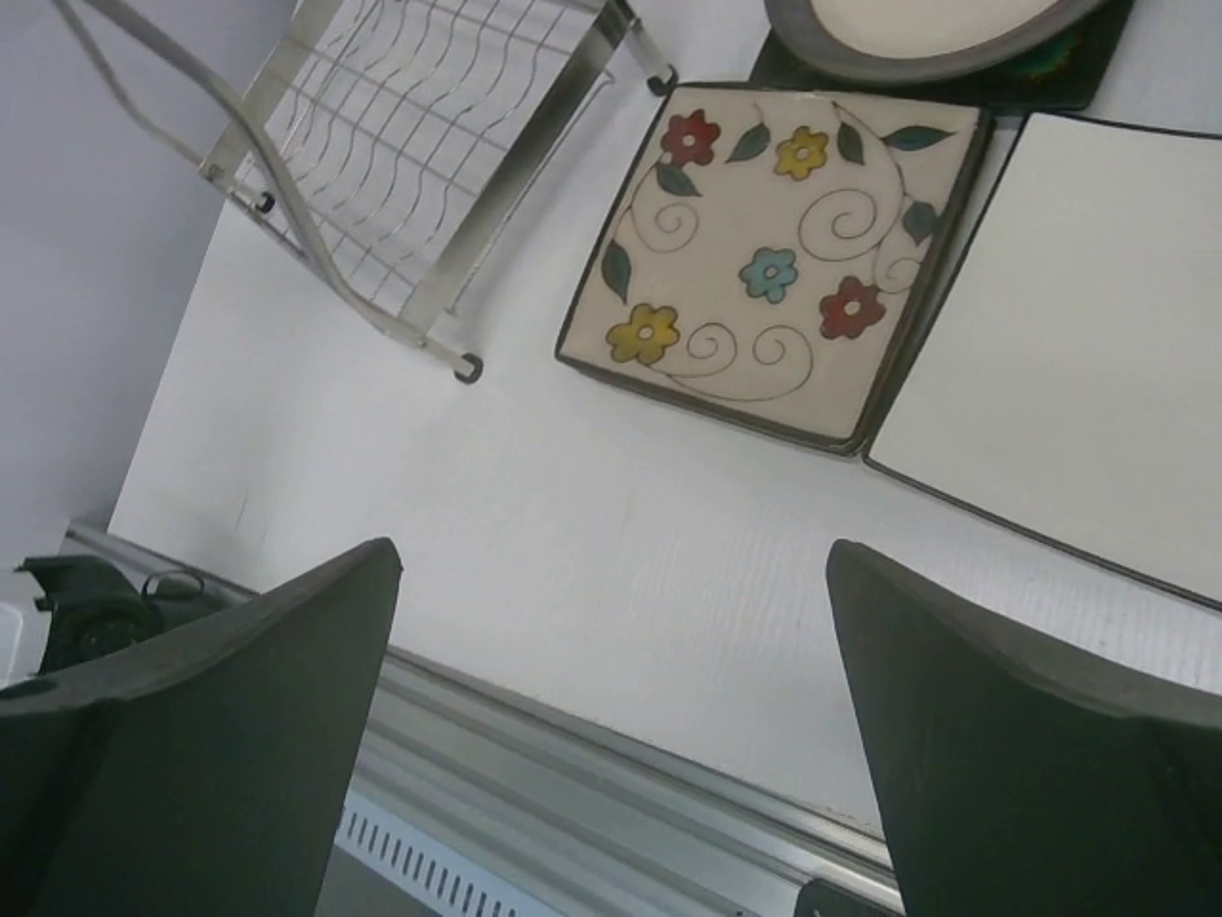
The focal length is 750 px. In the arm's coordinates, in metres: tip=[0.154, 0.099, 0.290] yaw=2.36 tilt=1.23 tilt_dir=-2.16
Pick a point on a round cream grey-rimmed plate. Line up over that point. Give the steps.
Round cream grey-rimmed plate: pixel (812, 39)
Where the gripper would land: (859, 641)
Error right in the picture ~ 0.013 m, after correcting for the viewing angle (in raw pixels, the point is left of the landing spot)
Error up in the picture ~ 0.357 m
Picture right, in the arm's axes = (cos(yaw), sin(yaw)) = (cos(2.36), sin(2.36)) = (-0.710, 0.704)
Picture up, in the arm's axes = (-sin(yaw), cos(yaw)) = (-0.704, -0.710)
Move = error right * picture right + error up * picture up = 0.013 * (-0.710, 0.704) + 0.357 * (-0.704, -0.710) = (-0.261, -0.244) m
New position = tip + move = (0.154, 0.099) + (-0.261, -0.244) = (-0.107, -0.145) m
Length of the move = sqrt((-0.261)**2 + (-0.244)**2) = 0.357 m
Lined up before moving (within 0.02 m)? 0.357 >= 0.02, so no
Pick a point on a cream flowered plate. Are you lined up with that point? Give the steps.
Cream flowered plate: pixel (770, 247)
Where the gripper would land: (859, 641)
Error right in the picture ~ -0.028 m
Error up in the picture ~ 0.234 m
Picture right, in the arm's axes = (cos(yaw), sin(yaw)) = (cos(2.36), sin(2.36)) = (-0.710, 0.704)
Picture up, in the arm's axes = (-sin(yaw), cos(yaw)) = (-0.704, -0.710)
Move = error right * picture right + error up * picture up = -0.028 * (-0.710, 0.704) + 0.234 * (-0.704, -0.710) = (-0.145, -0.186) m
New position = tip + move = (0.154, 0.099) + (-0.145, -0.186) = (0.009, -0.087) m
Length of the move = sqrt((-0.145)**2 + (-0.186)**2) = 0.236 m
Lined up (within 0.02 m)? 0.236 >= 0.02, so no
